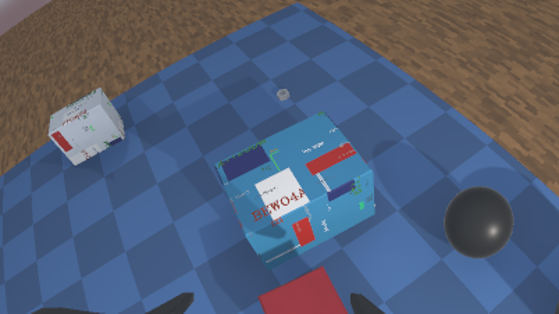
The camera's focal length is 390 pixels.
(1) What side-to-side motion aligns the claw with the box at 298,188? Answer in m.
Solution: 0.011 m to the right
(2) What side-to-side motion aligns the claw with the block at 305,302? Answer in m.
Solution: 0.015 m to the right
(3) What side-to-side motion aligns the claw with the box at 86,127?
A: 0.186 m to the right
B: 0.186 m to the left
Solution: B
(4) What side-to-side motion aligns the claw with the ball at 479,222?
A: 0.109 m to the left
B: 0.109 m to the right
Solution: B
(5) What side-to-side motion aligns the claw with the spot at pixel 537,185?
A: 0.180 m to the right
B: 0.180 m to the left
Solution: A
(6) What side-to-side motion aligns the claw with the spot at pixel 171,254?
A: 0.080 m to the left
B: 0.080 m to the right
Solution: A
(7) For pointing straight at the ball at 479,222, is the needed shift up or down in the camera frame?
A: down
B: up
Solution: B
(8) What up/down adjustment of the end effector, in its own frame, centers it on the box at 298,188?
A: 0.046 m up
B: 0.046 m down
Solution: A
